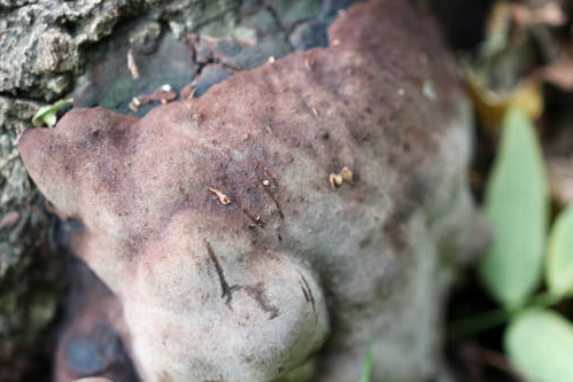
- How far away does the broad green leaf at (516, 213) sit from the point where this was shot? [millimeters]
- 251 mm
- How wide must the gripper open to fit around the broad green leaf at (516, 213)? [millimeters]
- 16 mm
- Tell me the actual length of the broad green leaf at (516, 213). [millimeters]
- 52 mm
